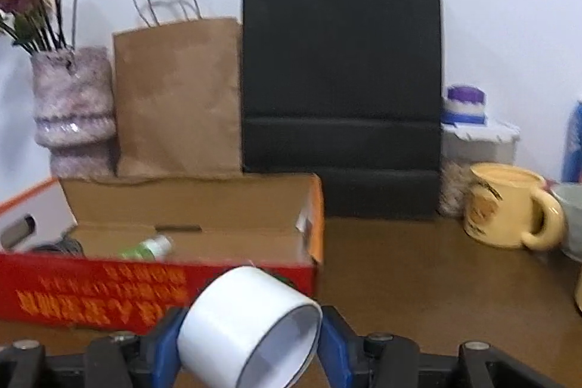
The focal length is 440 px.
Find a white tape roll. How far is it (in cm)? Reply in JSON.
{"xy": [249, 332], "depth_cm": 11.4}
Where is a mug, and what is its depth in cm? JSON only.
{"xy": [504, 197], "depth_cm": 43.8}
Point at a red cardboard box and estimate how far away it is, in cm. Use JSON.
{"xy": [266, 222], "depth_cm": 51.6}
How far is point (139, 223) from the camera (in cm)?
54.1
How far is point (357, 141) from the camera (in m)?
0.536
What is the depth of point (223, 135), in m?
0.615
